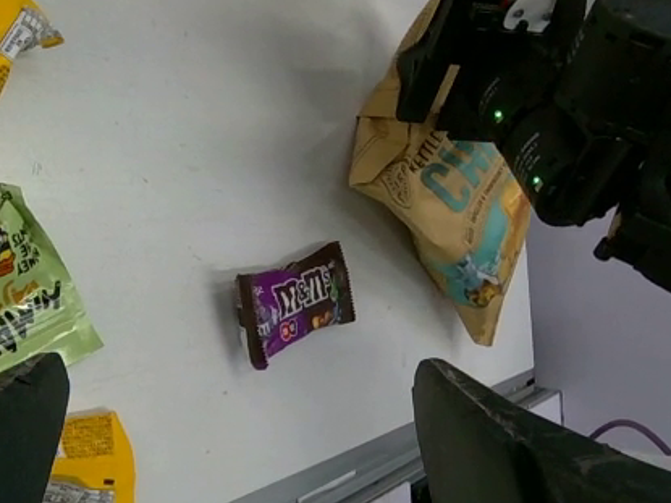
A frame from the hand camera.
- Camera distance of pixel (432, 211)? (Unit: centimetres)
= 50.6
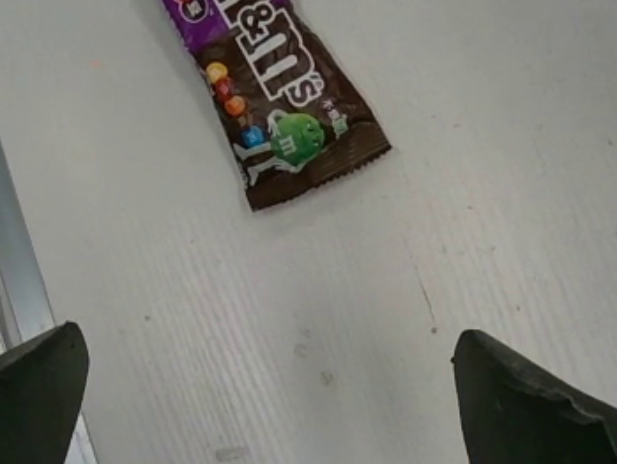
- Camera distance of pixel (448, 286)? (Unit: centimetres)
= 28.3
